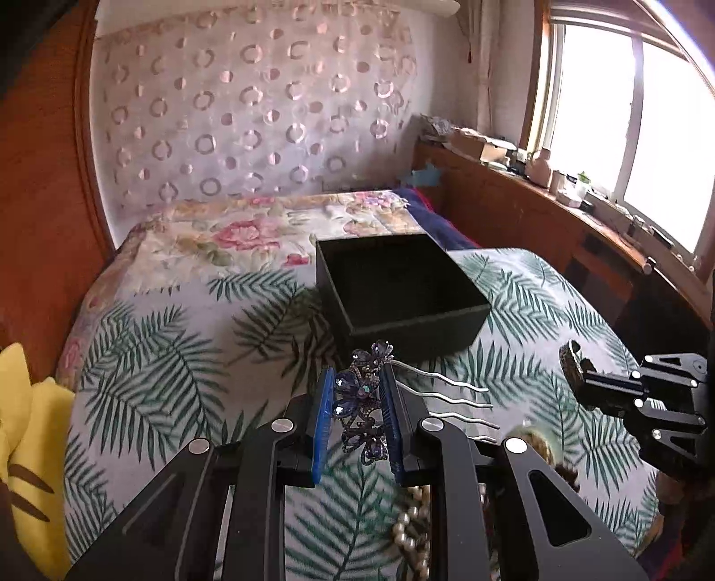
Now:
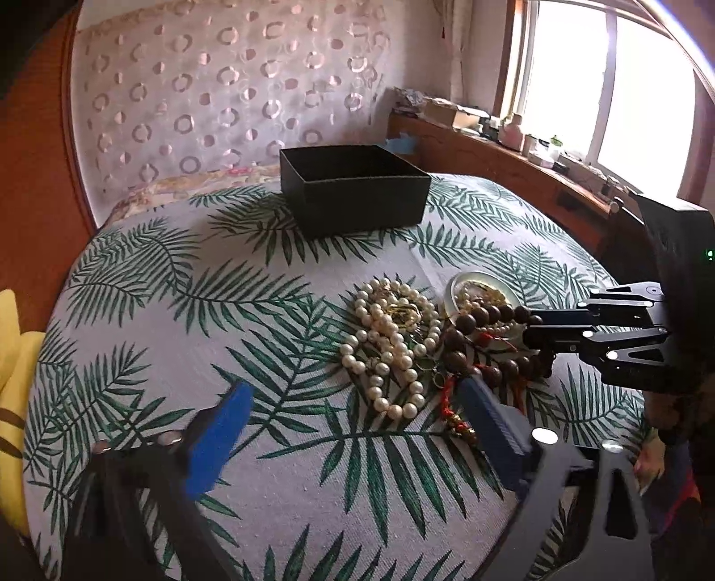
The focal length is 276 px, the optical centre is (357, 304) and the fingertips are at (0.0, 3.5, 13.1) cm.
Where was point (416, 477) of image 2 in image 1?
out of view
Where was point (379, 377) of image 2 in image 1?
[427, 553]
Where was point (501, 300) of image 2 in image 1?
[543, 452]
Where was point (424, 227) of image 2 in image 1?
[475, 351]
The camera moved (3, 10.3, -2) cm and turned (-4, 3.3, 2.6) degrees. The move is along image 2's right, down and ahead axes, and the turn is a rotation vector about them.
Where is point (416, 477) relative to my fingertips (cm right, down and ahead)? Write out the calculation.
Match in image 1: out of view, so can't triangulate
Estimated depth ≈ 11.2 cm
Right of the camera ≈ 2.9 cm
Down from the camera ≈ 8.4 cm
Offset = (right, down, depth) - fingertips = (2.9, 8.4, 11.2) - (0.0, 3.5, 13.1) = (2.9, 4.9, -1.9) cm
Between the fingers? no
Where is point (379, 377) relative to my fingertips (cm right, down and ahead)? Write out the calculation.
Match in image 1: (427, 553)
Lens distortion: too large to triangulate
Estimated depth ≈ 14.7 cm
Right of the camera = (x - centre x) * depth / focal length = (379 - 357) * 14.7 / 276 = 1.2 cm
Down from the camera = (y - centre y) * depth / focal length = (377 - 304) * 14.7 / 276 = 3.9 cm
Offset = (right, down, depth) - fingertips = (1.2, 3.9, 14.7) - (0.0, 3.5, 13.1) = (1.2, 0.4, 1.6) cm
Between the fingers? maybe
